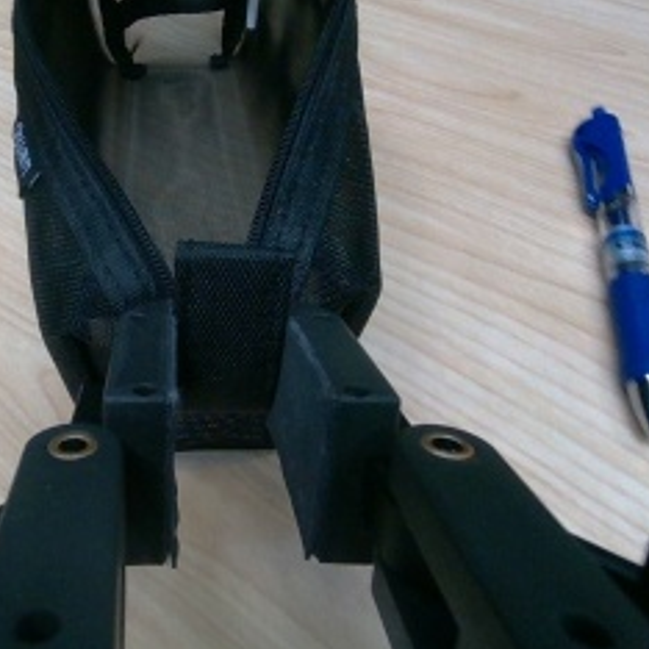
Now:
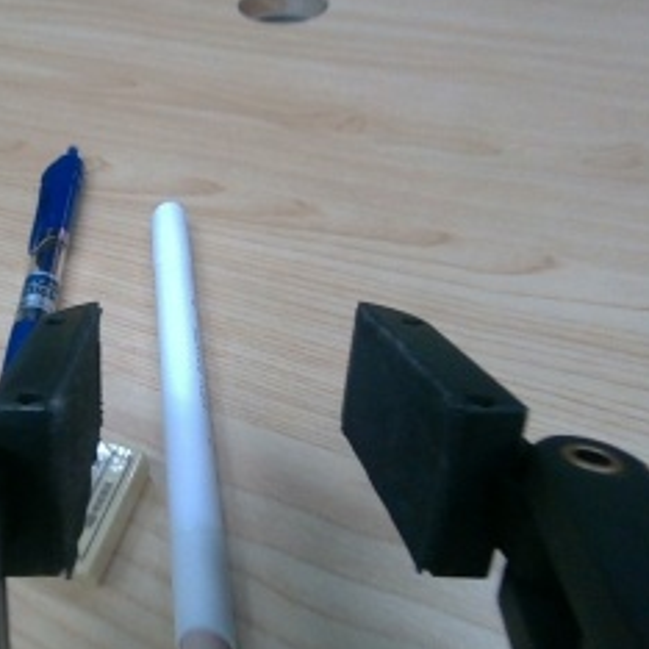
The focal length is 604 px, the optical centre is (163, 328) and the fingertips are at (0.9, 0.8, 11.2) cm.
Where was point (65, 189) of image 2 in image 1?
[617, 149]
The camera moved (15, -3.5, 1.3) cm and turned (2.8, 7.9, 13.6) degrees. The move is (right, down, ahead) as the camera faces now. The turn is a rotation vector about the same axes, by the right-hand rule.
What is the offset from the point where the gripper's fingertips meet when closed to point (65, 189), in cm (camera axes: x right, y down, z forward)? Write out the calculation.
Same point in image 1: (617, 149)
Lens distortion: small
Corrected for the turn = (617, 149) rotated by (-2.8, -7.9, -13.6) degrees = (449, 111)
Parallax in x = 449 − 65 = 384 px
Pixels from centre = 449 − 163 = 286 px
Depth = (focal length × move right − pixels from centre × move ahead) / parallax = (604 × 15 − 286 × 1.3) / 384 = (9060 − 371.8) / 384 = 8688.2 / 384 = 22.6 cm
Right of the camera = (x − centre x) × depth / focal length = (65 − 163) × 22.6 / 604 = -3.7 cm
Down from the camera = (y − centre y) × depth / focal length = (189 − 328) × 22.6 / 604 = -5.2 cm
From the fingertips = (right, down, depth) − fingertips = (-3.7, -5.2, 22.6) − (0.9, 0.8, 11.2) = (-4.6, -6.0, 11.4) cm
Between the fingers? no
